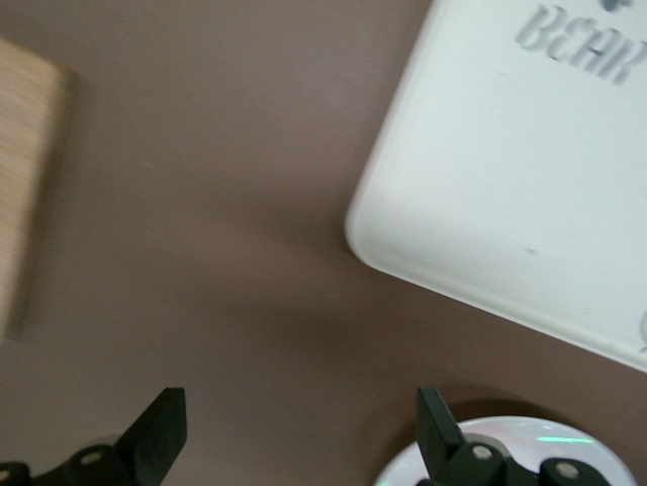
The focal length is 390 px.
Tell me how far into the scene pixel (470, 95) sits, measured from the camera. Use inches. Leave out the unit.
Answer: 10.7
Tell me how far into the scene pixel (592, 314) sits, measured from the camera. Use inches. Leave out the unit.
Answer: 12.1
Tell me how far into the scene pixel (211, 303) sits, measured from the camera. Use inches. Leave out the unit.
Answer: 12.8
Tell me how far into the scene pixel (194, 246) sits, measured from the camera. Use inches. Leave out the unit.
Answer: 12.3
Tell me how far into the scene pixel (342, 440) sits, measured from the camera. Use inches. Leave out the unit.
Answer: 14.0
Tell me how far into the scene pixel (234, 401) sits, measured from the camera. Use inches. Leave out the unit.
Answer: 13.7
